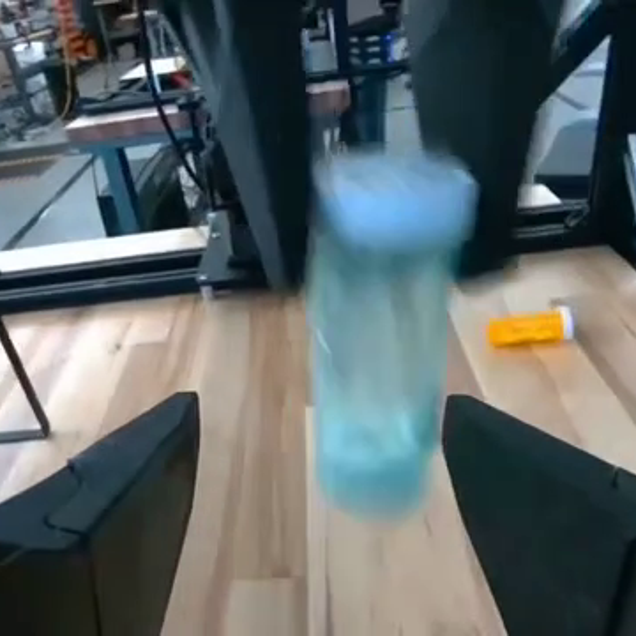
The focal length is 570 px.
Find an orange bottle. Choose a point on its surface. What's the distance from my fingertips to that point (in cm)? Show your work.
Where the fingertips would meet: at (334, 423), depth ≈ 11.0 cm
Orange bottle: at (550, 325), depth ≈ 45.2 cm
Ahead = object depth − fingertip depth = 45.2 − 11.0 = 34.2 cm
Right of the fingertips ≈ 20.3 cm
Down from the fingertips ≈ -1.7 cm
Total distance = √(ahead² + right² + down²) = √(34.2² + 20.3² + (-1.7)²) = 39.8 cm
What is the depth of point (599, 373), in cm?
42.0
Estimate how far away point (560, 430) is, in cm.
37.8
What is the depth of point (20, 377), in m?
0.419
